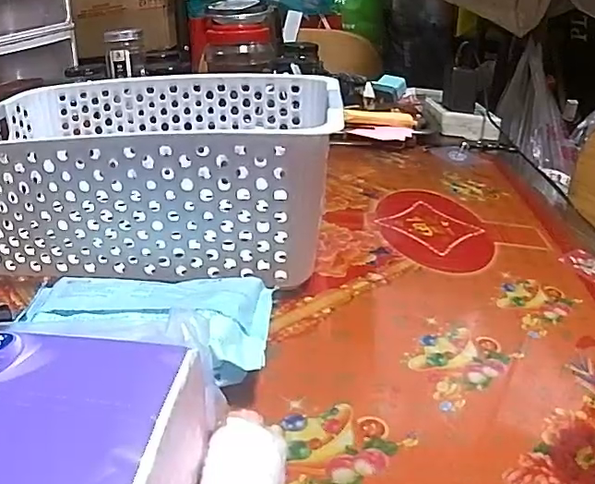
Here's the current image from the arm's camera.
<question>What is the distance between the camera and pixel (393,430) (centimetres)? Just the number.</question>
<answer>29.0</answer>
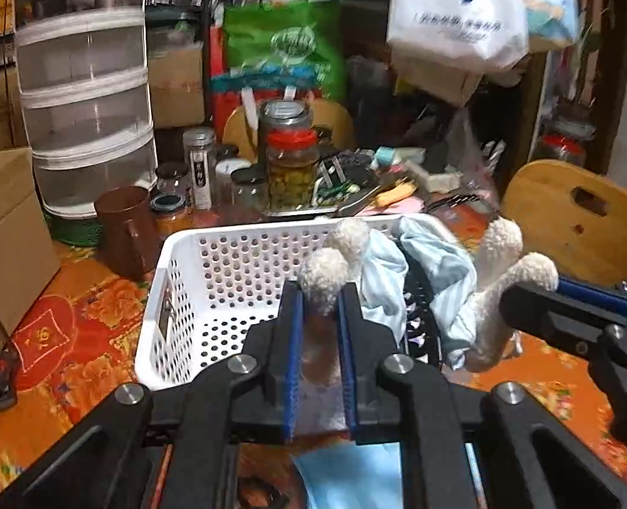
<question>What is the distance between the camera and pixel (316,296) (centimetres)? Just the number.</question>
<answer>12.4</answer>
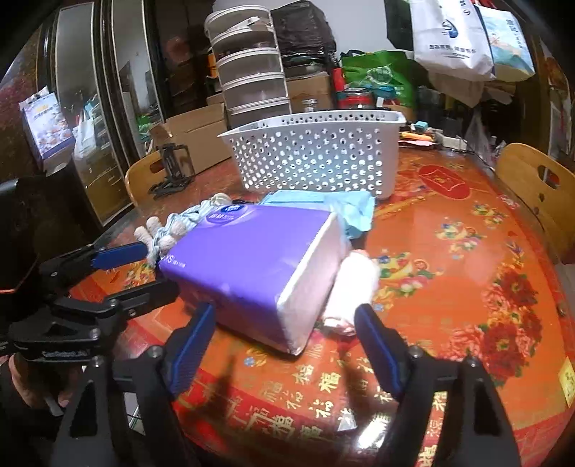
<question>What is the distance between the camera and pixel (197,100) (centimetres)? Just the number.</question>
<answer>107.6</answer>
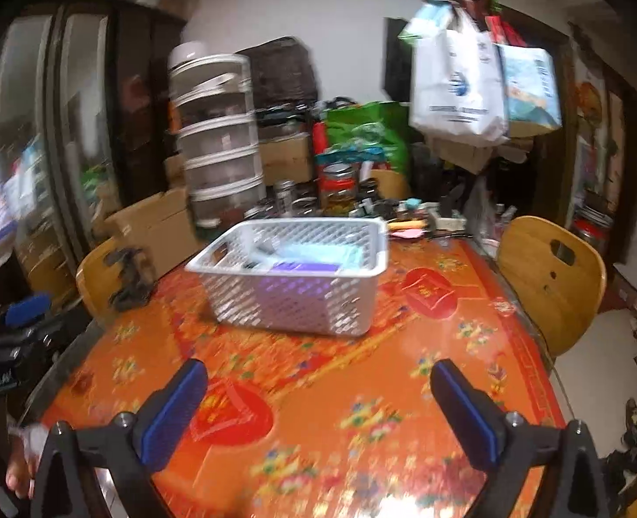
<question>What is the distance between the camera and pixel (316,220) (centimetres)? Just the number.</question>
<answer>52.1</answer>
